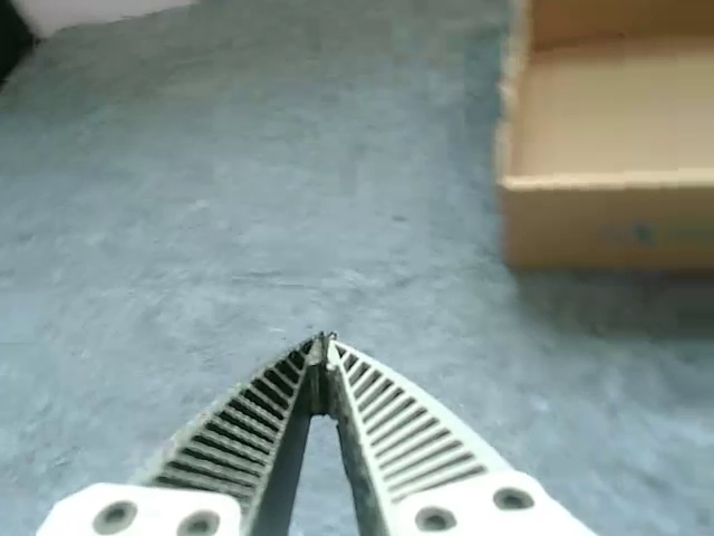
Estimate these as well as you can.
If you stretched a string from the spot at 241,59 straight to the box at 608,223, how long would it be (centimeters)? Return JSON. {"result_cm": 29.6}
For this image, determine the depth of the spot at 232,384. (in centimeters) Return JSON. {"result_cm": 21.3}
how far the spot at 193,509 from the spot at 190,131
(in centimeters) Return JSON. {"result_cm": 30.4}
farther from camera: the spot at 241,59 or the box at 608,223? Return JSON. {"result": "spot at 241,59"}
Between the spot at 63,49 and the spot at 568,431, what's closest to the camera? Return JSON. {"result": "spot at 568,431"}
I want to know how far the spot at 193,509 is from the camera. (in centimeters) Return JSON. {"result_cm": 7.2}
